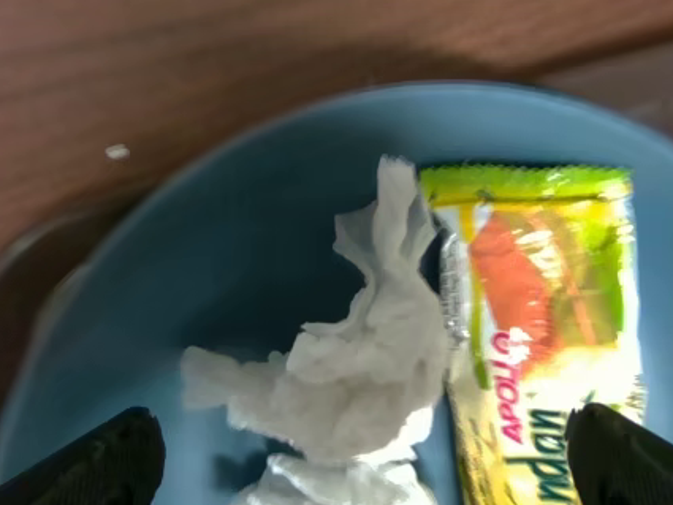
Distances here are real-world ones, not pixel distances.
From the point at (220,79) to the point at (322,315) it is 8.6 cm.
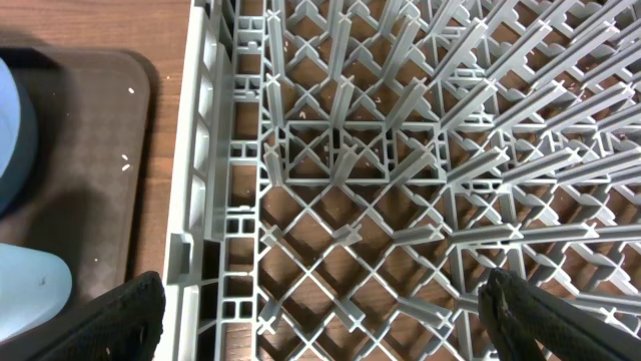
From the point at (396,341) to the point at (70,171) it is 32.6 cm.
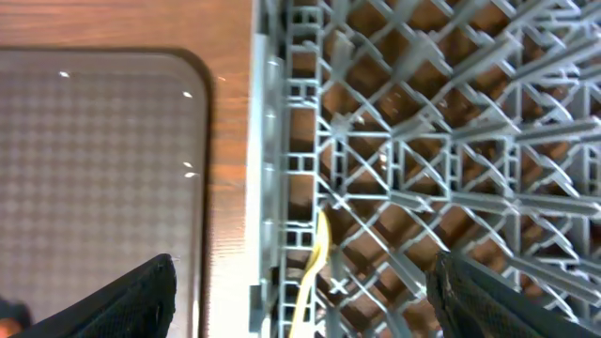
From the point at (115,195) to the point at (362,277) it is 25.1 cm.
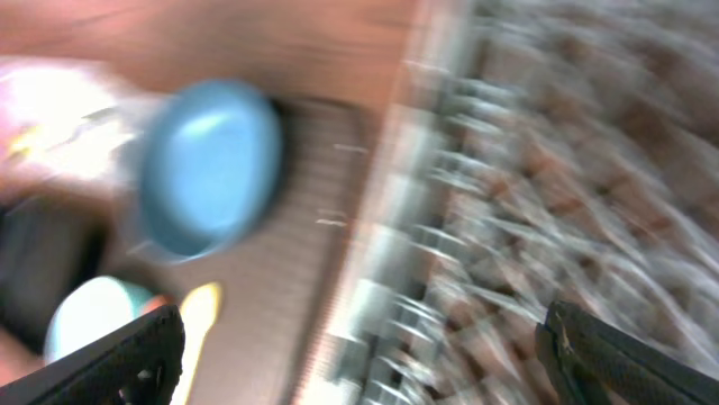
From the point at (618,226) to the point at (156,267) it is 47.9 cm.
